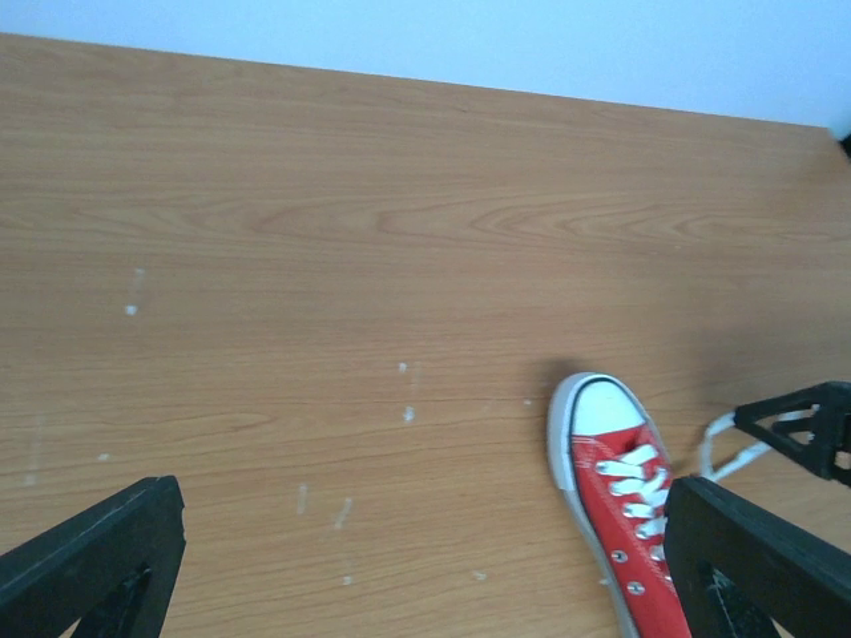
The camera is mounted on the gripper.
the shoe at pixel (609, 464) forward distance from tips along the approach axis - 22 centimetres
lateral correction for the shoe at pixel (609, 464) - right
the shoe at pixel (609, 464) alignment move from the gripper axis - right: 13 centimetres and down: 17 centimetres
